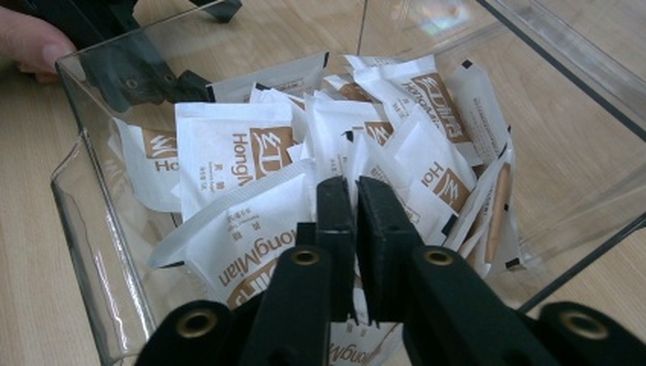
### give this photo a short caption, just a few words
gripper reaching into a bin of sachets

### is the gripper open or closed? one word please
closed

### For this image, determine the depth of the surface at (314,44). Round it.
about 26 cm

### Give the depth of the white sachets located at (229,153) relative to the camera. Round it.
about 14 cm

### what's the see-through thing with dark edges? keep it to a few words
a clear plastic bin

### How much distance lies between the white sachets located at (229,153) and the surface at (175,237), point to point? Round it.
about 5 cm

